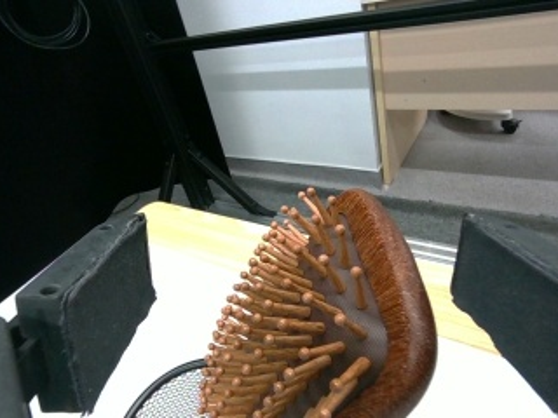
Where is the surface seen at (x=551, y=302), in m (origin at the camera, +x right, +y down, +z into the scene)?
(0.049, 0.017, 0.069)

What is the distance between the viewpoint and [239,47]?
4.779ft

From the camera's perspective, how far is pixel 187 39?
3.914 ft

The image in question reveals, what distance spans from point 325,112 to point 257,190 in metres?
0.477

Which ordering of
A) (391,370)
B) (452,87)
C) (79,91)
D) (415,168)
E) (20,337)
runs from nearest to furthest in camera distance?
1. (20,337)
2. (391,370)
3. (452,87)
4. (79,91)
5. (415,168)

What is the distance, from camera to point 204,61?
158.1 centimetres

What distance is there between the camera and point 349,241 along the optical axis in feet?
0.386

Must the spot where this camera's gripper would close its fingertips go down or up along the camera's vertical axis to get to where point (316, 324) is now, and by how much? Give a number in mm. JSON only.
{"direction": "down", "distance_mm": 21}

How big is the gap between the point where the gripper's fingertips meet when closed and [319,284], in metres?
0.022

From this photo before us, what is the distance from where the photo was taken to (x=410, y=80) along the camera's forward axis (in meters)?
1.234

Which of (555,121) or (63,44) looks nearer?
(63,44)

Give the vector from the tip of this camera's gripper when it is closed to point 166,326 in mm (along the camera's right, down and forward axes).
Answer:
(-119, 112, 264)

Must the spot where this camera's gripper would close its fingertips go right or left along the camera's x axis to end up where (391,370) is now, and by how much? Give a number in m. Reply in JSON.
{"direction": "right", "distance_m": 0.020}

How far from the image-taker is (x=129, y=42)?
128.0 centimetres

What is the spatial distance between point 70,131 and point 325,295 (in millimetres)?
1459

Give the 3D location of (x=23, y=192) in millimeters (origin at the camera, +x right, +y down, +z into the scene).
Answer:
(-847, -55, 1227)

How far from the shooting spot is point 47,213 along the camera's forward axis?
131.1 cm

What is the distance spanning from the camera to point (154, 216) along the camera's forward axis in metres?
0.585

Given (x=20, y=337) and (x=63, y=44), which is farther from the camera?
(x=63, y=44)

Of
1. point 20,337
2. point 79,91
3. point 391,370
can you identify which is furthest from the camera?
point 79,91

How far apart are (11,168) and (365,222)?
1.390 m

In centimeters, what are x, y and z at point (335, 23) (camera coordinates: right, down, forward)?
(13.5, -44.4, 90.3)

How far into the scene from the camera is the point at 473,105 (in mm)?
1189

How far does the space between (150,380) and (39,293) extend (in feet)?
1.012

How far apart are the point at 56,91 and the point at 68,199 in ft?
1.250

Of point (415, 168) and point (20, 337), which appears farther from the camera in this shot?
point (415, 168)

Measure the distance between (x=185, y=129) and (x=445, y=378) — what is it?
54.73 inches
